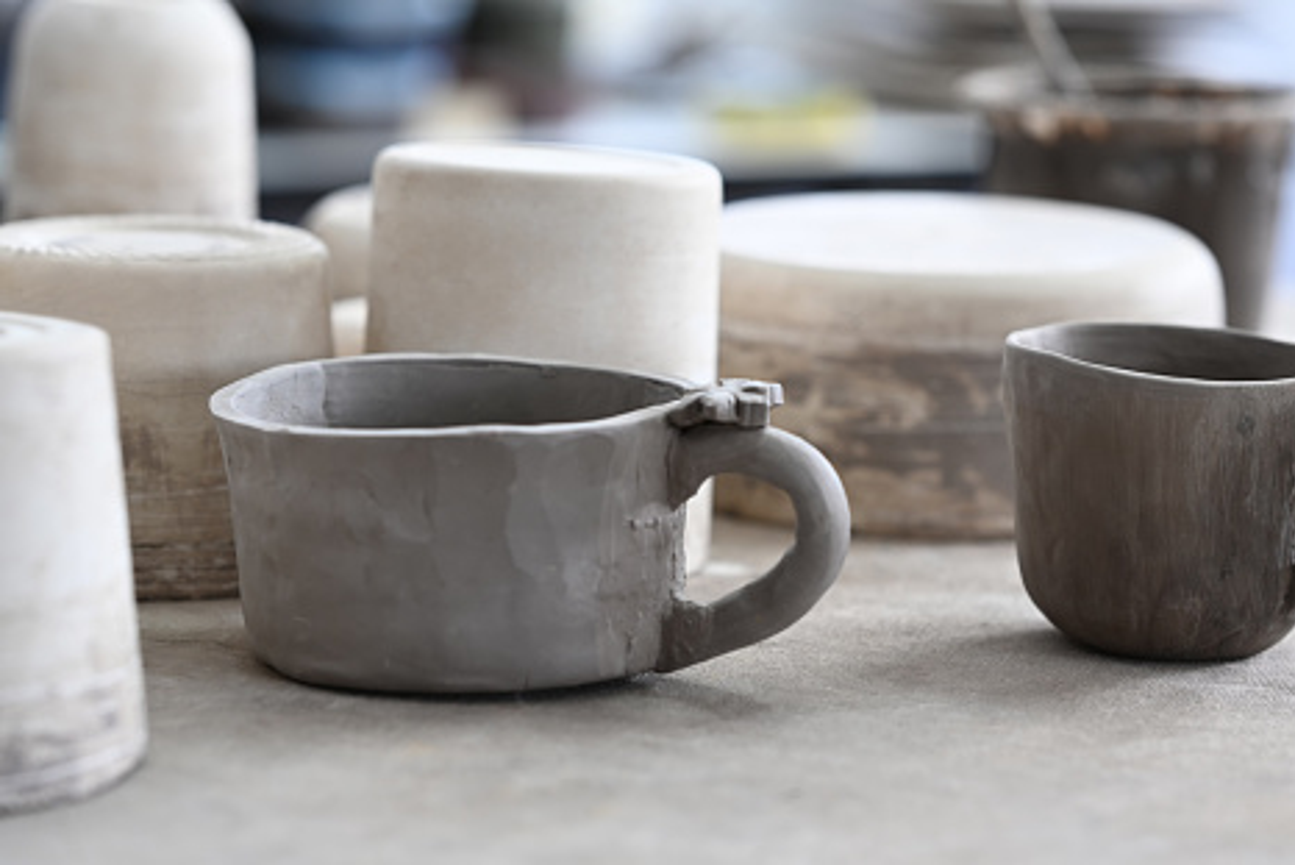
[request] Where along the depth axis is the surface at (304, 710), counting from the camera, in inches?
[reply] 32.0 in
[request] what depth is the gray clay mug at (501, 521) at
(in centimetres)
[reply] 80.5 cm
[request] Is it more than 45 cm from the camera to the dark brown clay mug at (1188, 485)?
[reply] yep
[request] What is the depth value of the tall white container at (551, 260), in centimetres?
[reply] 90.9 cm
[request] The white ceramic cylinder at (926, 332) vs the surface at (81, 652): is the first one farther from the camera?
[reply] yep
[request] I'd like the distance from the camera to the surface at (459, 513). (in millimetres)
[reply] 803 mm
